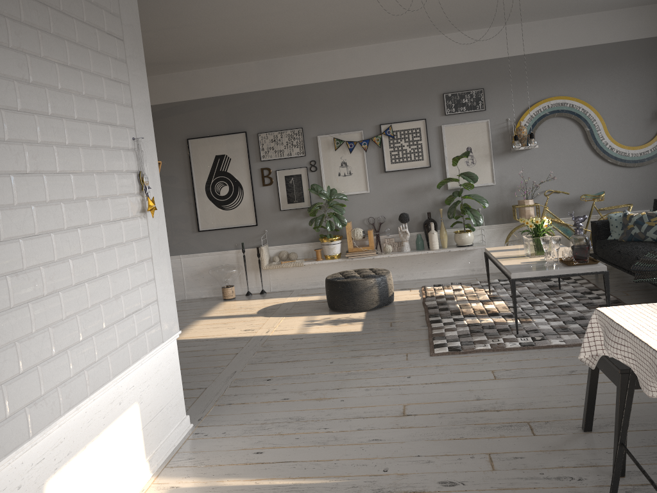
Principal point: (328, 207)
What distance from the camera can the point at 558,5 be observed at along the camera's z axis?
20.4 feet

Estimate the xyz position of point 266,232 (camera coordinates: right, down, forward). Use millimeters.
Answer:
(-812, 328, 7449)

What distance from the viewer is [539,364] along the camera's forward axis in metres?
3.84

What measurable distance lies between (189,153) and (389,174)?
8.65ft

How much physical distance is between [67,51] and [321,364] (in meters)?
2.83

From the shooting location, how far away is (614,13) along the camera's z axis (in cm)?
672

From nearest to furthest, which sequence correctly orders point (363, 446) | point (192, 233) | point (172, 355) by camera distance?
point (363, 446), point (172, 355), point (192, 233)

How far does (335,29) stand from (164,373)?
13.9 feet

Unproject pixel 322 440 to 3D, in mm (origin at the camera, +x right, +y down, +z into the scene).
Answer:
(-33, 1264, 3081)

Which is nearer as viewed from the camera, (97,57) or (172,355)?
(97,57)

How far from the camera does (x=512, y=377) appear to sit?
366cm

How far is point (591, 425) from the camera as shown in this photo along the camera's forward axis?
2838 mm

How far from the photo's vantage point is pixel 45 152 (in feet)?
7.55

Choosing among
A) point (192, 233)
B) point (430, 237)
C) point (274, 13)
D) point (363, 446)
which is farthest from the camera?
point (192, 233)

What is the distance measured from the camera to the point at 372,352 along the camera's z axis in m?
4.49

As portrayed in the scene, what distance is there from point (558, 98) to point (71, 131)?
19.4 feet

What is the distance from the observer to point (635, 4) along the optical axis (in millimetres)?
6554

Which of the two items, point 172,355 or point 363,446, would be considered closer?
point 363,446

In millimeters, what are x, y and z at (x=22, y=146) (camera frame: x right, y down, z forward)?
(-1167, -233, 2168)

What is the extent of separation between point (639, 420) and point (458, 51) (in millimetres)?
5068

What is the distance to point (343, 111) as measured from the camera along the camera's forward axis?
721 cm

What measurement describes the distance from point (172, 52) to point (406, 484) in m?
5.30

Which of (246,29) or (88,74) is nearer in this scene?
(88,74)
